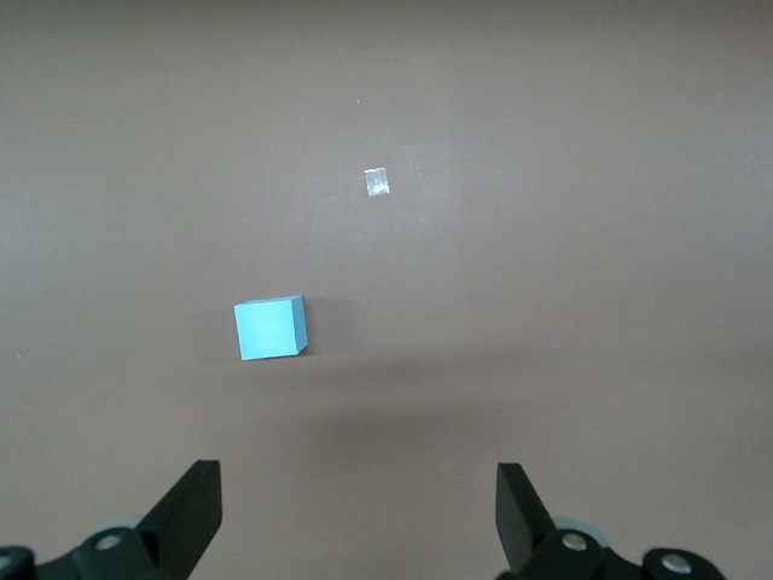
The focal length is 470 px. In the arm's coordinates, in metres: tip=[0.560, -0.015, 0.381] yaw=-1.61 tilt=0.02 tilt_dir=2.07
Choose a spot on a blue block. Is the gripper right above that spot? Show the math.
Blue block: pixel (269, 325)
Where the gripper would land: (388, 315)
Error right in the picture ≈ -0.123 m
Error up in the picture ≈ 0.000 m
Picture right, in the arm's axes = (cos(yaw), sin(yaw)) = (cos(-1.61), sin(-1.61)) = (-0.039, -0.999)
Picture up, in the arm's axes = (-sin(yaw), cos(yaw)) = (0.999, -0.039)
Move = error right × picture right + error up × picture up = -0.123 × (-0.039, -0.999) + 0.000 × (0.999, -0.039) = (0.005, 0.123) m
New position = tip + move = (0.560, -0.015) + (0.005, 0.123) = (0.565, 0.108) m
Length of the move = √(0.005² + 0.123²) = 0.123 m
Lined up (within 0.02 m)? 0.123 ≥ 0.02, so no
